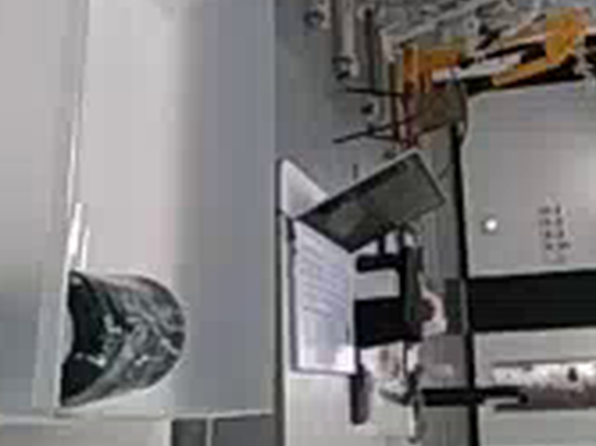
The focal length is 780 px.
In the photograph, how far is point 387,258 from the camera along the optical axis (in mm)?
1640

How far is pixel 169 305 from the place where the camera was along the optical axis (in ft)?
1.518

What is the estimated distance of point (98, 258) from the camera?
0.516 meters

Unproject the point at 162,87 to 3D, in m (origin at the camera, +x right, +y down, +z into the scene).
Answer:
(-0.107, -0.109, 0.620)

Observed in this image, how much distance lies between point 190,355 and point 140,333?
17.7 cm

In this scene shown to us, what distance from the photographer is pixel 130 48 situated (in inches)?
22.61

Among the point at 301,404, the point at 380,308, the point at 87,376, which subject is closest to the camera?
the point at 87,376

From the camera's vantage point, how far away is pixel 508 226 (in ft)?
23.592

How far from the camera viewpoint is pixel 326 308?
1.428 m

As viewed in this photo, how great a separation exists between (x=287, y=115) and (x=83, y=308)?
337.3cm

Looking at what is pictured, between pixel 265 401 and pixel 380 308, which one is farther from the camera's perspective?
pixel 380 308

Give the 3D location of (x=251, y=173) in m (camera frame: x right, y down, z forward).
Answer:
(-0.036, -0.040, 0.618)

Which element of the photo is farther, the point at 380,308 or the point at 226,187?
the point at 380,308

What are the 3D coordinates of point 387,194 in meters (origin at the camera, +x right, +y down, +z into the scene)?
(0.158, -0.051, 1.353)

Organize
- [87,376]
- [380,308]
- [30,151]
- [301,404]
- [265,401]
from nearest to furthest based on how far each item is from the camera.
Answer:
[30,151] → [87,376] → [265,401] → [301,404] → [380,308]

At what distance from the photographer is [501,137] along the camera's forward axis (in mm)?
7244

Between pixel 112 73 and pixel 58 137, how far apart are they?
0.766 feet

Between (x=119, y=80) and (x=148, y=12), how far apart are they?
81 mm

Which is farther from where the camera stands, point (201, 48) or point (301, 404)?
point (301, 404)

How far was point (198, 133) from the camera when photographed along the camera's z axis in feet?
2.098

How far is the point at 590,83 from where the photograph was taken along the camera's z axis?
7063mm

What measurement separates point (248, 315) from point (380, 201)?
2.666 feet

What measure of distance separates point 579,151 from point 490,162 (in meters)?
0.824
